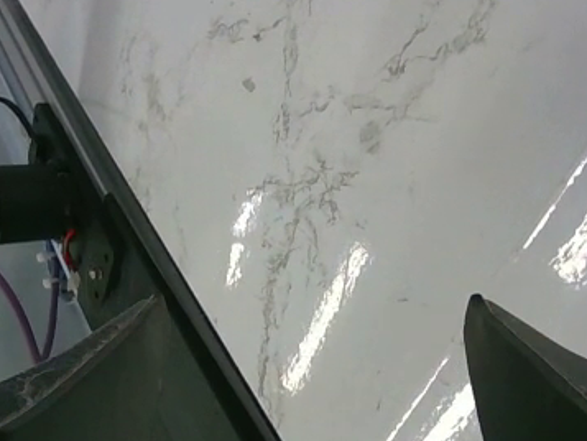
Q1. Of the spot at pixel 222,214 and the spot at pixel 280,89, which has the smaller depth? Answer in a sentence.
A1. Between the spot at pixel 222,214 and the spot at pixel 280,89, the one that comes first in depth is the spot at pixel 280,89.

Q2. Range to the spot at pixel 186,356? I need it in millimeters. No need to be exact. Answer in a sentence.
A2. The distance between the camera and the spot at pixel 186,356 comes out to 415 millimeters.

Q3. The spot at pixel 467,203 — depth? I need it in millimeters. No need to be exact. Answer in a sentence.
A3. In camera coordinates, the spot at pixel 467,203 has a depth of 229 millimeters.

